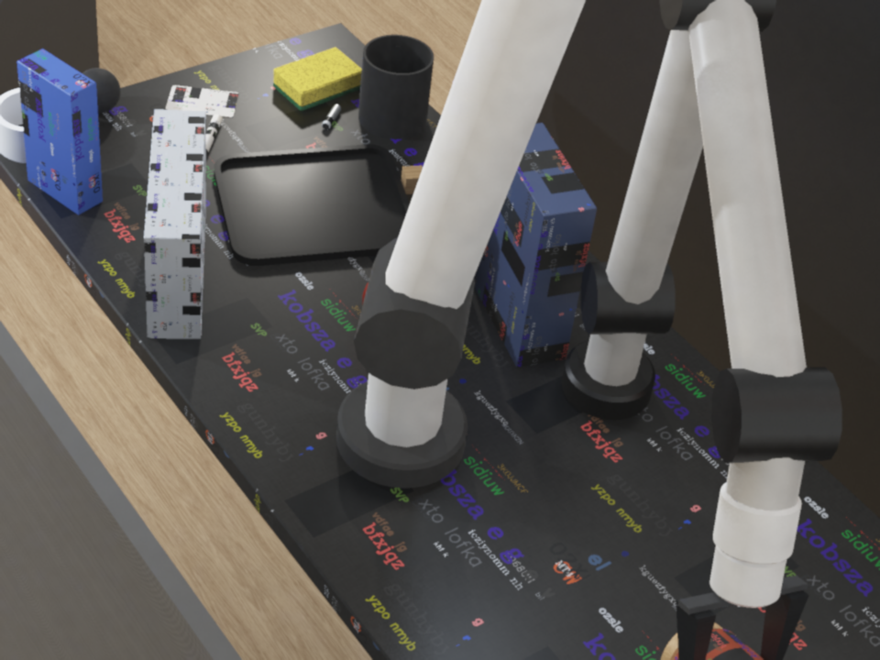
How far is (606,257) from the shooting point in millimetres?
2531

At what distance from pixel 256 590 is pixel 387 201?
948 mm

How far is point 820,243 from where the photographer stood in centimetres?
212.8

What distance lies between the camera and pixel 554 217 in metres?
1.68

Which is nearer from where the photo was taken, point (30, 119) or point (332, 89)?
point (30, 119)

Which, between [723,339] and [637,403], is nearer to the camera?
[637,403]

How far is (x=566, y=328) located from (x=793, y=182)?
49.0 centimetres

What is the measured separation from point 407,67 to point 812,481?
76.5cm

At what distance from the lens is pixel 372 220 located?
1982mm

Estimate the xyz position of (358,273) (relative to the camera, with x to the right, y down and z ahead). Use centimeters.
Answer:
(-9.4, -6.5, 191.4)

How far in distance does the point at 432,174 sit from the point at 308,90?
0.70 meters

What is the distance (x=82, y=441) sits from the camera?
1519 mm

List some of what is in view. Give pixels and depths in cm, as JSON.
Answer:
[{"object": "battery", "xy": [331, 116], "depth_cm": 211.3}, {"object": "sponge", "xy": [317, 79], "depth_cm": 213.8}]

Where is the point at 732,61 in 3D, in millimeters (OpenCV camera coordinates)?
(241, -221, 1369)

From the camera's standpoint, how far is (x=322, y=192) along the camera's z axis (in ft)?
6.60

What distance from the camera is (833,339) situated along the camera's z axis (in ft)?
7.12

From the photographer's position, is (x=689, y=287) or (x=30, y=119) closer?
(x=30, y=119)

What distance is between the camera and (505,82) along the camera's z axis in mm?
1366
